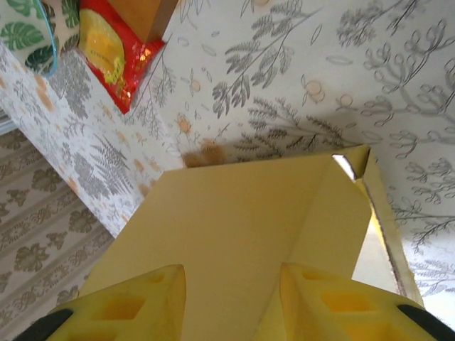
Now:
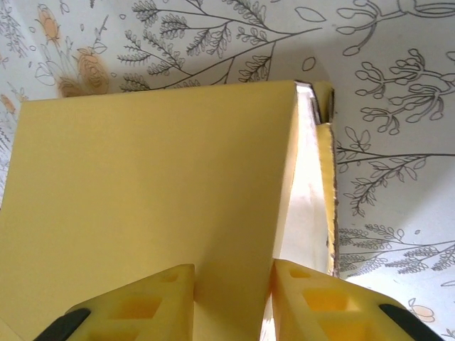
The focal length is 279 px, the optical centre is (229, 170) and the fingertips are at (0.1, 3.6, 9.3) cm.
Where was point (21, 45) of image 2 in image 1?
[159, 132]
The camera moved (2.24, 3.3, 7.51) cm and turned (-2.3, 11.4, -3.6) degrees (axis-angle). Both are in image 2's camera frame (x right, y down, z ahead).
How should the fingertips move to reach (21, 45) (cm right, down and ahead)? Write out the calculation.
In image 1: (159, 132)
Lens distortion: small
Without the rotation = (159, 132) rotated by (2.3, -11.4, 3.6) degrees = (99, 111)
Parallax in x = 99 - 21 = 78 px
Pixels from centre = 99 - 229 = -130 px
Depth = (focal length · move right - pixels from centre · move ahead) / parallax = (279 · 2.24 - (-130) · 7.51) / 78 = (624.96 - (-976.3)) / 78 = 1601.26 / 78 = 20.5 cm
Right of the camera ≈ -15.5 cm
Down from the camera ≈ -9.4 cm
Offset = (right, down, depth) - fingertips = (-15.5, -9.4, 20.5) - (0.1, 3.6, 9.3) = (-15.6, -13.0, 11.2) cm
Would closing now pinch that exact spot? no
